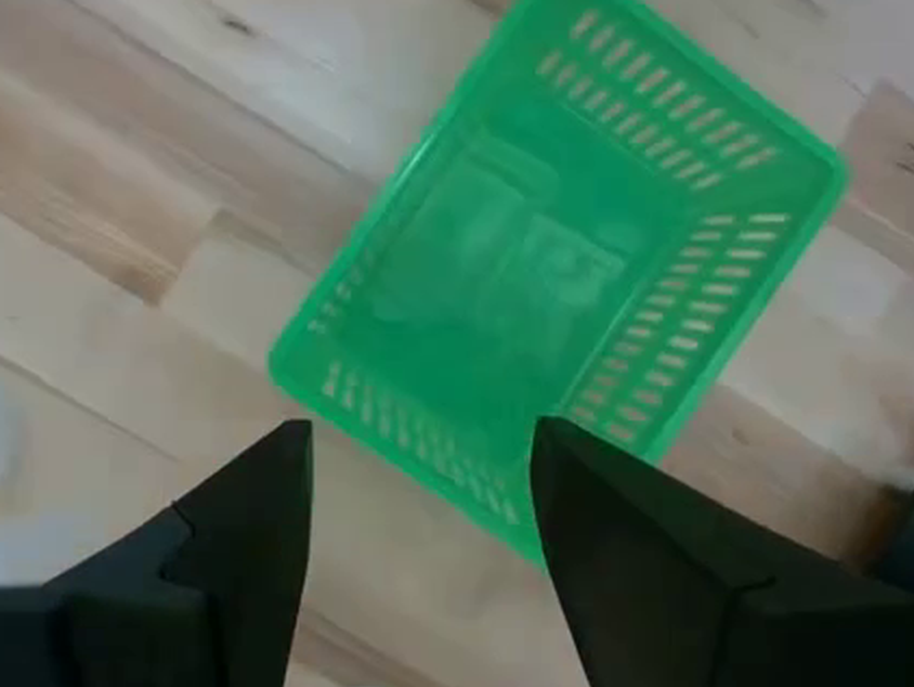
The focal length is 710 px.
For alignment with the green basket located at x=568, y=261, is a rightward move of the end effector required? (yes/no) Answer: yes
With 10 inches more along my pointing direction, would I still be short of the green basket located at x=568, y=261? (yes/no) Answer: no
